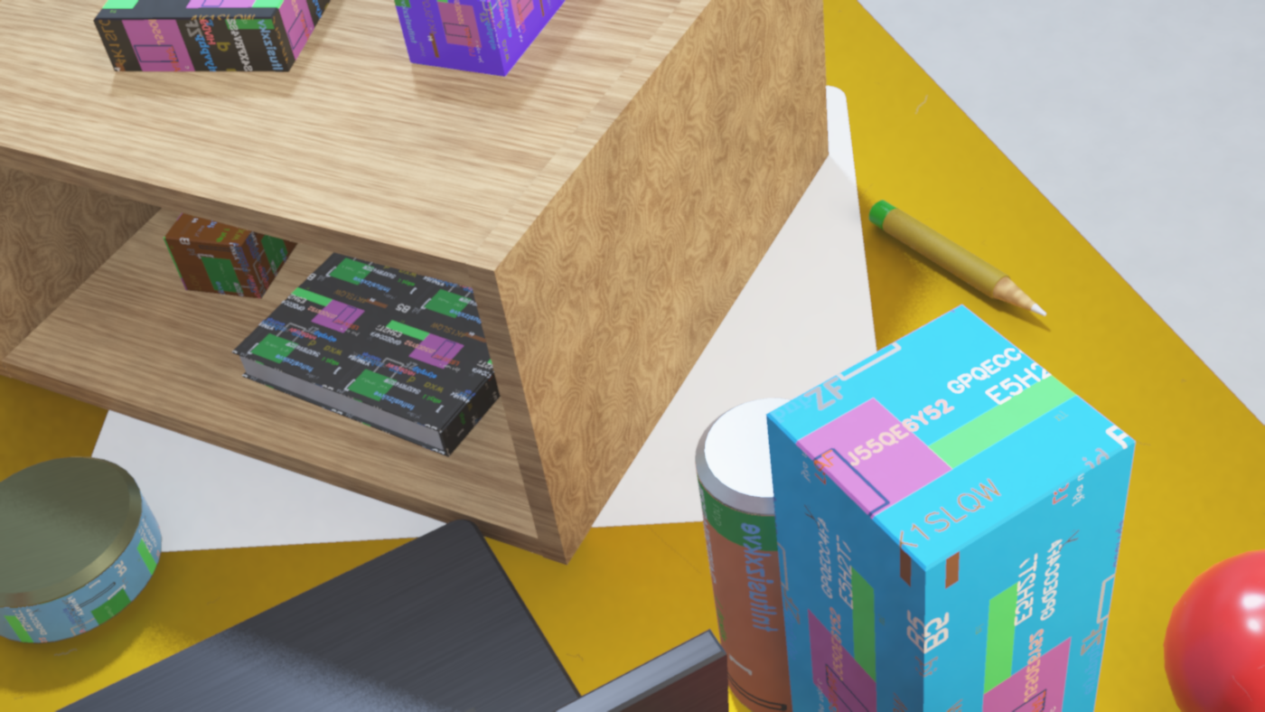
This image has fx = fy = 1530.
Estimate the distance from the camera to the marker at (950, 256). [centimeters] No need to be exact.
Estimated at 76 cm.
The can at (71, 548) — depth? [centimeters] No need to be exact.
It's 66 cm away.
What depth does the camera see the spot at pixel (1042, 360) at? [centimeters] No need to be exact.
Estimated at 72 cm.
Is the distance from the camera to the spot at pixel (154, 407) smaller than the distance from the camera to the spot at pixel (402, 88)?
no
